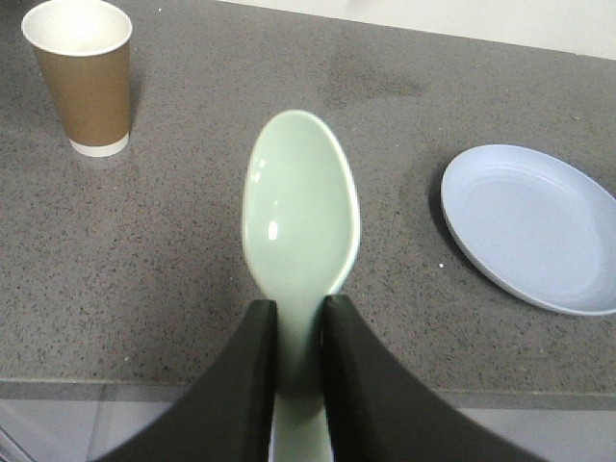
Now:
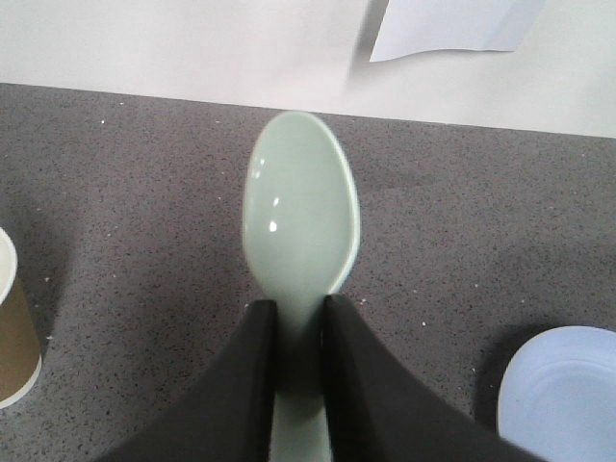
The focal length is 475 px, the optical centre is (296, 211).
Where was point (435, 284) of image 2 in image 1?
[408, 126]
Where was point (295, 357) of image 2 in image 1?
moved
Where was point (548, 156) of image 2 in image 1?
[510, 59]
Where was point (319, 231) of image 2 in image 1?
moved
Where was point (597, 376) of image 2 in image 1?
[522, 182]
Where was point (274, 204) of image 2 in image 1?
moved
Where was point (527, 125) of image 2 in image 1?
[495, 37]
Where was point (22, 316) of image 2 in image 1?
[126, 76]
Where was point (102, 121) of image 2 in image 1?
[159, 9]
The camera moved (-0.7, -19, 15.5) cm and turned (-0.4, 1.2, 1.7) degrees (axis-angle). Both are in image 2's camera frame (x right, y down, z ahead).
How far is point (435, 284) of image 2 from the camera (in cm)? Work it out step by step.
Same point in image 1: (408, 126)
Lens distortion: small
Corrected for the turn = (408, 126) rotated by (0.4, -1.2, -1.7) degrees = (395, 120)
Disparity in y = 120 − 284 = -164 px
Pixels from centre = 120 − 211 = -91 px
Depth = (focal length × move down − pixels from centre × move ahead) / disparity = (475 × (-19) − (-91) × 15.5) / (-164) = (-9025 − (-1410.5)) / (-164) = -7614.5 / (-164) = 46.4 cm
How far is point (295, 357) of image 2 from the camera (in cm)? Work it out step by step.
Same point in image 1: it moved, so can't triangulate
Depth by eye ≈ 11.5 cm
